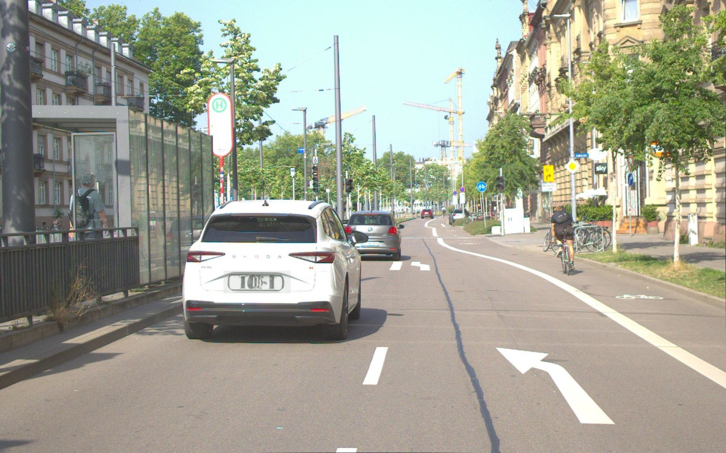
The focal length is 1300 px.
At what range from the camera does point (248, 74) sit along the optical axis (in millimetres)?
31094

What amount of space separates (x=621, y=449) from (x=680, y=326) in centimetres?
930

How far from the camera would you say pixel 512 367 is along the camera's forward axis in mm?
12389

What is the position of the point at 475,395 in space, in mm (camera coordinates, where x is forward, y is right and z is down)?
(10592, 938, 1408)

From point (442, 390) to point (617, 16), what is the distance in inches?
2169

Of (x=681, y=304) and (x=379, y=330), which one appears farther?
(x=681, y=304)

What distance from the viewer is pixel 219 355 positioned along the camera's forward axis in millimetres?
13350

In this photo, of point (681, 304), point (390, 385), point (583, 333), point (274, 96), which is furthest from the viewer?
point (274, 96)

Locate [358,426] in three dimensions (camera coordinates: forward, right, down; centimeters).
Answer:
(898, -1, 141)

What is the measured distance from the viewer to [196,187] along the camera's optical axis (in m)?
23.2

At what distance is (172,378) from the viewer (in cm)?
1143

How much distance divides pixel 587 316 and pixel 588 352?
4704 mm

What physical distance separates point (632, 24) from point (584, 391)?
54.0 meters

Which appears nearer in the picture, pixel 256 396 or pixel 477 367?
pixel 256 396

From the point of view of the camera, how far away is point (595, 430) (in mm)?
8940

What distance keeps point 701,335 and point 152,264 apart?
26.3 ft

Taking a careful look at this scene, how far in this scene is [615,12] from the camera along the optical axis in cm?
6618

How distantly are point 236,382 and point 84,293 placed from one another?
4.21 m

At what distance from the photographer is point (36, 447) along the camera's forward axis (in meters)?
8.22

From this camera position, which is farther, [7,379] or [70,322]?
[70,322]

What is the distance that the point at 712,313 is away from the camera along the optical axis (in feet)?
62.3

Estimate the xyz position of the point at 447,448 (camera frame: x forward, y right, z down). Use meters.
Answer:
(8.21, 0.55, 1.43)

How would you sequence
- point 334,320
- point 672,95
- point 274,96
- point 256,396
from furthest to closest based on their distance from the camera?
point 274,96
point 672,95
point 334,320
point 256,396
